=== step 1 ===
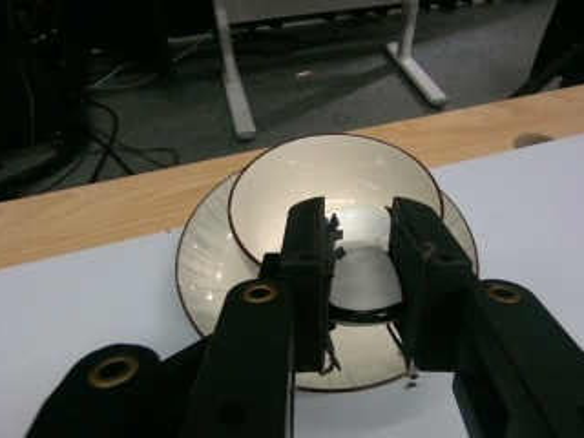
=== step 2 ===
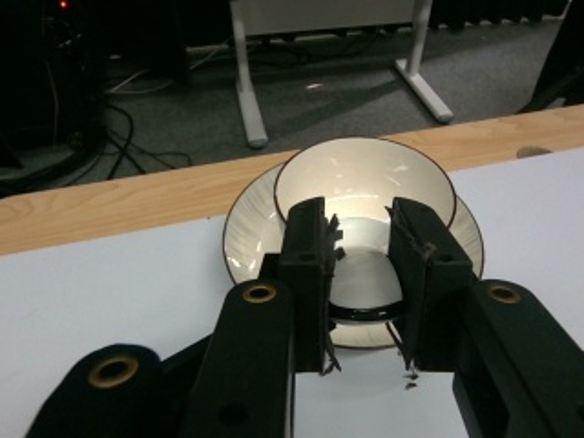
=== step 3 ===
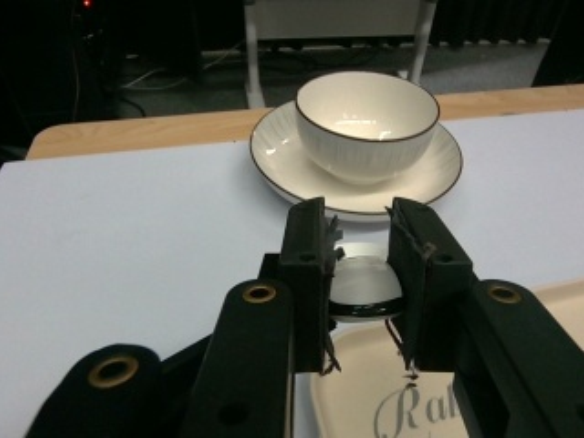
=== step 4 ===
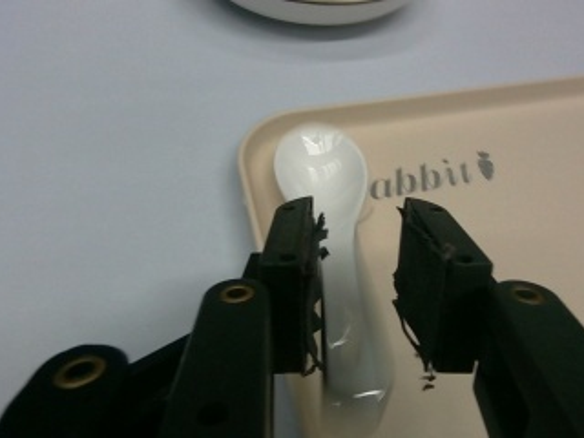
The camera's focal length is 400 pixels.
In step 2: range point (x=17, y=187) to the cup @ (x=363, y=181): 128.8 centimeters.
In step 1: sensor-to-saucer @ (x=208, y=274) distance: 24.6 centimeters.
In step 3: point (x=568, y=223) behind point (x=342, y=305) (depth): 22.5 centimeters.
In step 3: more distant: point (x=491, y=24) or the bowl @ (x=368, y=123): Point (x=491, y=24).
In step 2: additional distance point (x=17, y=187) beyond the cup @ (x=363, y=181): 94.8 centimeters.
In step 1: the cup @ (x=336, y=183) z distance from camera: 25.4 centimeters.
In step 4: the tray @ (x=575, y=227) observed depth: 17.9 centimeters.
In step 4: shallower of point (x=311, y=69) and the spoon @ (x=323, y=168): The spoon @ (x=323, y=168).
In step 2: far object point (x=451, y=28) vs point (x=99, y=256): Point (x=451, y=28).
